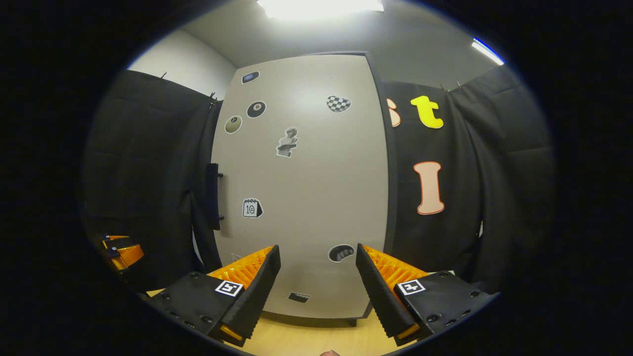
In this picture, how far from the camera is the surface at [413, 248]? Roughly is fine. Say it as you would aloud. sixty-two centimetres
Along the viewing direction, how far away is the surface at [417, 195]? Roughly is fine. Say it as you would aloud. sixty-six centimetres
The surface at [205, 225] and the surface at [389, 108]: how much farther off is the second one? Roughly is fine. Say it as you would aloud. twenty-eight centimetres
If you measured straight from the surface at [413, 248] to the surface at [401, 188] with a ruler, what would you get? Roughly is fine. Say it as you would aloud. thirty-seven centimetres
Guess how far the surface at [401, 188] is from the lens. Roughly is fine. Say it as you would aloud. sixty-nine centimetres
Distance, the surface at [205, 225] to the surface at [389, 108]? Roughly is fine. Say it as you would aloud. one hundred eleven centimetres
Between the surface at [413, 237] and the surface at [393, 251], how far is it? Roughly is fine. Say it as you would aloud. thirteen centimetres
